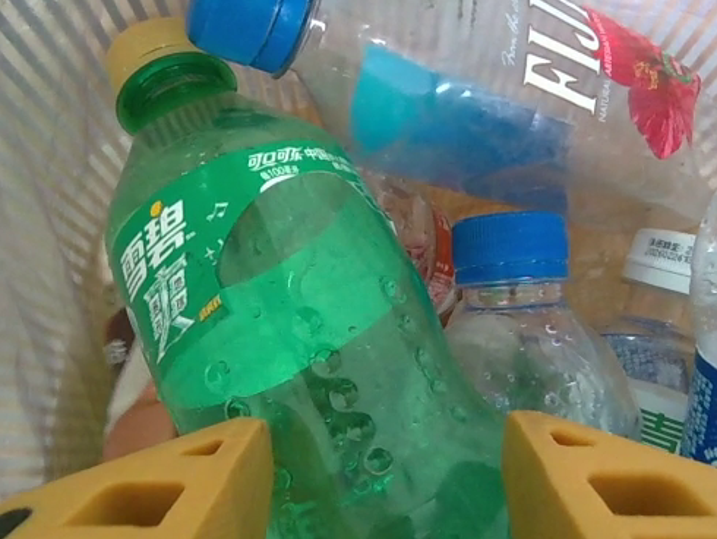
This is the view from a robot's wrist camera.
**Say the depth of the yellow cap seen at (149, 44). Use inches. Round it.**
~5 inches

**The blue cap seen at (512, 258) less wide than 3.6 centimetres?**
yep

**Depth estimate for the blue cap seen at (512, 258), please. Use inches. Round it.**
~6 inches

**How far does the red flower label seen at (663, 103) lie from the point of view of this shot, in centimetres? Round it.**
~16 centimetres

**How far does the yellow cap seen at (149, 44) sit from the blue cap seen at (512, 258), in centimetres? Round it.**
~11 centimetres

